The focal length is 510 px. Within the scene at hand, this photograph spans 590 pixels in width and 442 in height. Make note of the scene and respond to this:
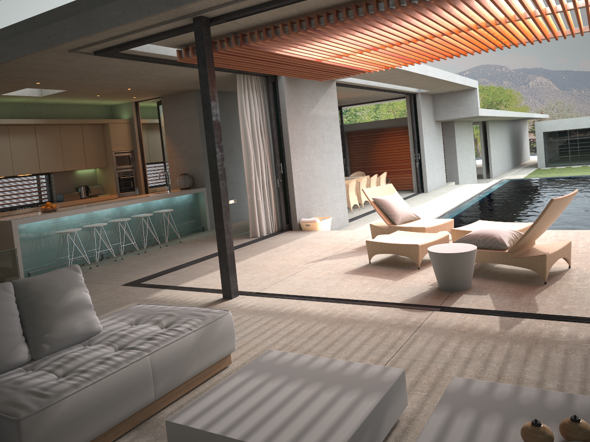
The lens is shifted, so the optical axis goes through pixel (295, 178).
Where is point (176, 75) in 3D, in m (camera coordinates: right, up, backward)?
(-2.00, 1.74, -8.59)

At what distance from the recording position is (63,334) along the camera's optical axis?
318 cm

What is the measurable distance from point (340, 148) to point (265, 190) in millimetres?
2669

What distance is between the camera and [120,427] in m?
2.81

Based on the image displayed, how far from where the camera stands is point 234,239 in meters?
9.21

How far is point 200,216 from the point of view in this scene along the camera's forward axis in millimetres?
10717

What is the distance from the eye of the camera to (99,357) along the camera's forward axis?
2.98 metres

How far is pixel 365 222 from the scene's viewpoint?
11.7m

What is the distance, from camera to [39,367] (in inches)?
116

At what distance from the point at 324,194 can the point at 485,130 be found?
19175 mm

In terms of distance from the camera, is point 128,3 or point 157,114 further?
point 157,114

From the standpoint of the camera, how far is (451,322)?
4.08 meters

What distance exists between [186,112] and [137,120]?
1.60m

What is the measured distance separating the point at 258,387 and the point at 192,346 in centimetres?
71

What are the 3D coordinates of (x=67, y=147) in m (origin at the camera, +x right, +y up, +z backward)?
(-4.69, 0.63, -10.49)

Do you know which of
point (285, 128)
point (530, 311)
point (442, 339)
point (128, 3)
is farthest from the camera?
point (285, 128)

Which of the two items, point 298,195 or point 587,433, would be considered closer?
point 587,433

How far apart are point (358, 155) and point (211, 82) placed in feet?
58.4

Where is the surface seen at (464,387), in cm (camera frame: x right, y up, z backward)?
(84, -103, -251)

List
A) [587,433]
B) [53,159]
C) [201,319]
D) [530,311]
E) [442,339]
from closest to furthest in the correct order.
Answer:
[587,433]
[201,319]
[442,339]
[530,311]
[53,159]

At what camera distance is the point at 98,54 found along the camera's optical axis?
6274 millimetres

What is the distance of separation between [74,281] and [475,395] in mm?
2534

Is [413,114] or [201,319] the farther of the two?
[413,114]
